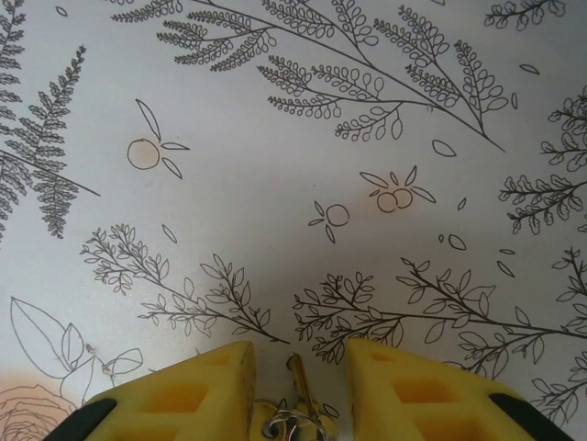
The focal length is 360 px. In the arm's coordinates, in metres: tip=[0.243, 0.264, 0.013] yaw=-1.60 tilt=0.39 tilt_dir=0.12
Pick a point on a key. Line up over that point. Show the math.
Key: pixel (297, 371)
Spot straight below the gripper: (300, 355)
Error right in the picture ~ -0.001 m
Error up in the picture ~ -0.004 m
Picture right, in the arm's axes = (cos(yaw), sin(yaw)) = (cos(-1.60), sin(-1.60)) = (-0.029, -1.000)
Picture up, in the arm's axes = (-sin(yaw), cos(yaw)) = (1.000, -0.029)
Move = error right * picture right + error up * picture up = -0.001 * (-0.029, -1.000) + (-0.004) * (1.000, -0.029) = (-0.004, 0.001) m
Goal = tip + move = (0.243, 0.264) + (-0.004, 0.001) = (0.239, 0.265) m
Length of the move = sqrt((-0.004)**2 + 0.001**2) = 0.004 m
Lined up before moving (within 0.02 m)? 0.004 < 0.02, so yes
